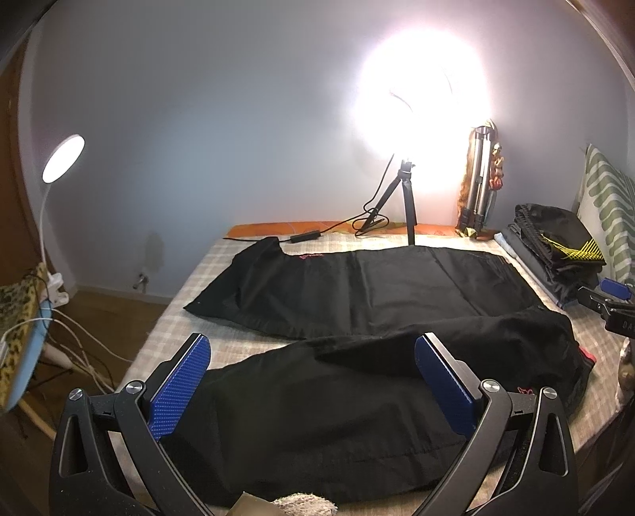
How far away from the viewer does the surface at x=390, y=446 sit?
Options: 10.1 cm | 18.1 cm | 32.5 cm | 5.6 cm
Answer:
18.1 cm
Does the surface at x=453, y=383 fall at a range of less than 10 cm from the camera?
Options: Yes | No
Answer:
Yes
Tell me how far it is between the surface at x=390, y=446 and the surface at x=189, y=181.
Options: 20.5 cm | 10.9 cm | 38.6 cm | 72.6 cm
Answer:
72.6 cm
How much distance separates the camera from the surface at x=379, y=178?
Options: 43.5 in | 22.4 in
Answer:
22.4 in
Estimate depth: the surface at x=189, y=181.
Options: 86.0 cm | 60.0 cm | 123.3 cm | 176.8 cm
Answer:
60.0 cm
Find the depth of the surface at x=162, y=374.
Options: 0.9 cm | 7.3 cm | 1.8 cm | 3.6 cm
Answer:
7.3 cm
